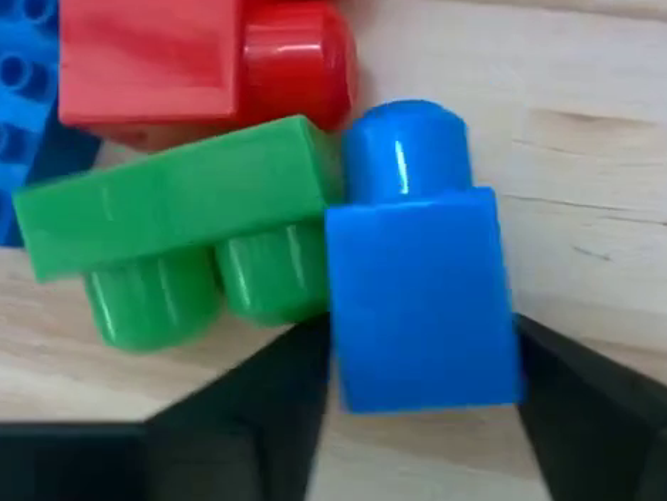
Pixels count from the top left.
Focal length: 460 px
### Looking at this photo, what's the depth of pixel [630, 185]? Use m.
0.102

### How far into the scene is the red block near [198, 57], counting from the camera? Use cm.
9.4

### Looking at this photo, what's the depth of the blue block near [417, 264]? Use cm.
7.8

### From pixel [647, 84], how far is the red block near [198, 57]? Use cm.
10.0

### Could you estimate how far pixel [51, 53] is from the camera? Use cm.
11.5

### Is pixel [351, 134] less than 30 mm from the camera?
no

